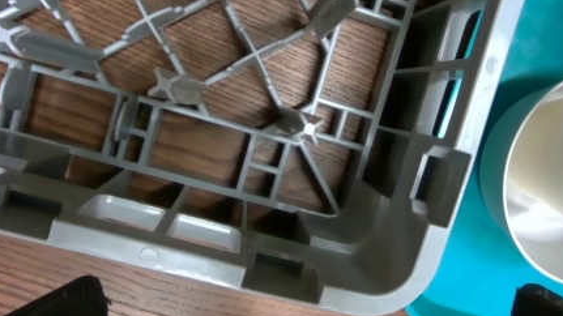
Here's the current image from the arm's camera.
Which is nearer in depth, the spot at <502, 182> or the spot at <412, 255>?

spot at <412, 255>

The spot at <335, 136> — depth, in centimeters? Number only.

23.3

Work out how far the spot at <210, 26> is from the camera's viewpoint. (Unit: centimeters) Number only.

23.4

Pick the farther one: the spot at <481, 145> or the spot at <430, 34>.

spot at <481, 145>

